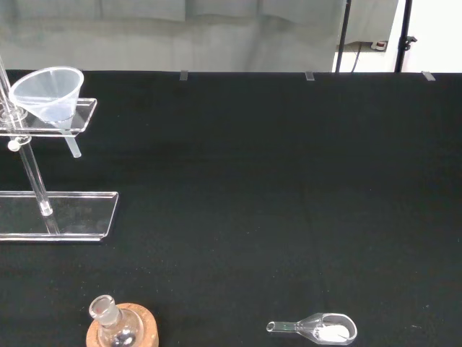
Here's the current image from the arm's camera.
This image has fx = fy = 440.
To fit around the translucent white funnel at (x=47, y=92), the fingers should spread 3.0 inches.
From the viewpoint of this photo, the stand at (x=39, y=215) is 26.7 inches away.
